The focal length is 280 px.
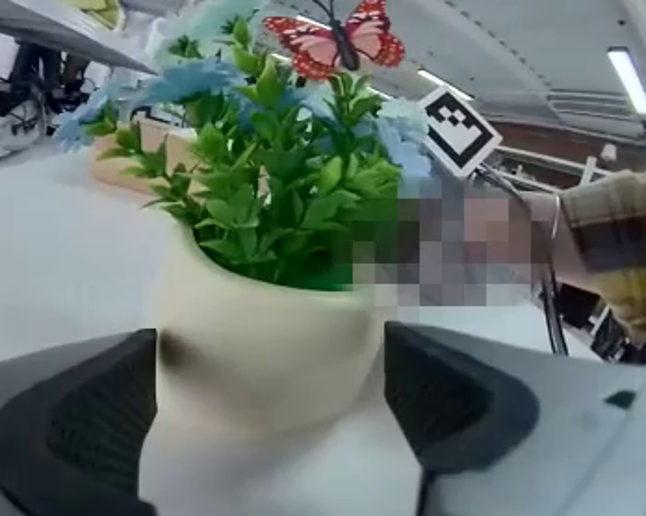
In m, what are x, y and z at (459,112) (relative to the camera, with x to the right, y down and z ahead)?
(0.113, -0.110, 0.199)

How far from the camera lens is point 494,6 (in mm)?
2047

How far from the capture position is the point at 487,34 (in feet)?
8.558

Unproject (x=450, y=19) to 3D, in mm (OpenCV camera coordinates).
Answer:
(1596, -2593, 2417)

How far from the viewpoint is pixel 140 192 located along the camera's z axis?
292mm

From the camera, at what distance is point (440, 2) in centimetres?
227.9

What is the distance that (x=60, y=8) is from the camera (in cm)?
25.4

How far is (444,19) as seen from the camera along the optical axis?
7.880ft

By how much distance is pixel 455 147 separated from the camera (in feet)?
0.626

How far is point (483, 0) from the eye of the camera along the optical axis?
203.3 cm
